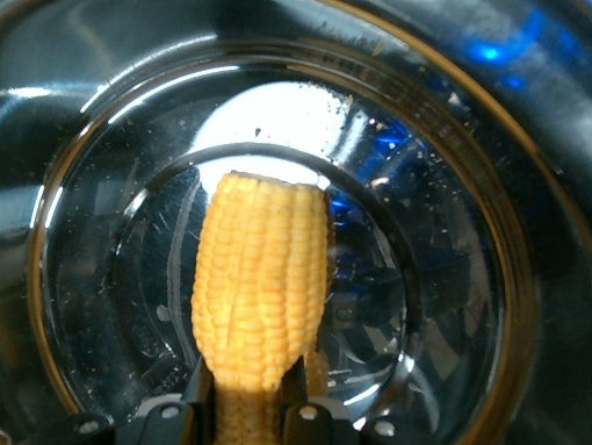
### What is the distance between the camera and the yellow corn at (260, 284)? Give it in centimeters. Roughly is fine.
Approximately 13 cm.

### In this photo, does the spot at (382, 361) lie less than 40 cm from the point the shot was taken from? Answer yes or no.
yes

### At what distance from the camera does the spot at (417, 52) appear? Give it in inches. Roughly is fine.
The camera is 5 in from the spot at (417, 52).

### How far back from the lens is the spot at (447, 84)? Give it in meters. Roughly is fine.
The depth is 0.13 m.

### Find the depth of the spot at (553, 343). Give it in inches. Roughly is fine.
The camera is 6 in from the spot at (553, 343).

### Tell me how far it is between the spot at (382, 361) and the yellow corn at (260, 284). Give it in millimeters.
Roughly 92 mm.

